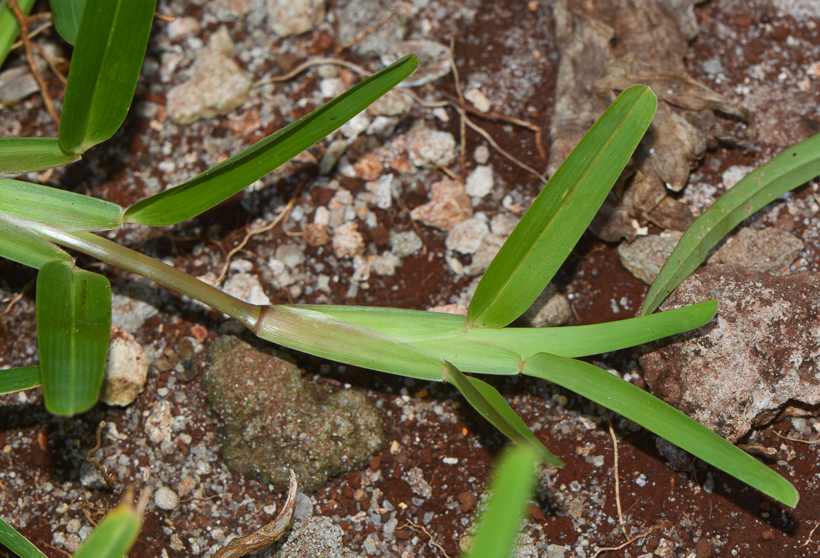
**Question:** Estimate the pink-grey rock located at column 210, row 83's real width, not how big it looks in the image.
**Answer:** Roughly 10 mm

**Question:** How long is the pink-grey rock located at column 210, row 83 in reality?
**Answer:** Roughly 16 mm

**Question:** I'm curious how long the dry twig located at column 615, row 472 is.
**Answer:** Roughly 18 mm

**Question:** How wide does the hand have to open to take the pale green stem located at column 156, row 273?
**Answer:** Roughly 3 mm

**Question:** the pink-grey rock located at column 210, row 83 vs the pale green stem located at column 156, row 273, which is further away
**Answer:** The pink-grey rock

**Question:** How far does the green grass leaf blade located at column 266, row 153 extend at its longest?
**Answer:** Roughly 43 mm

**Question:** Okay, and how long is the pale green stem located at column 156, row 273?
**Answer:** Roughly 33 mm

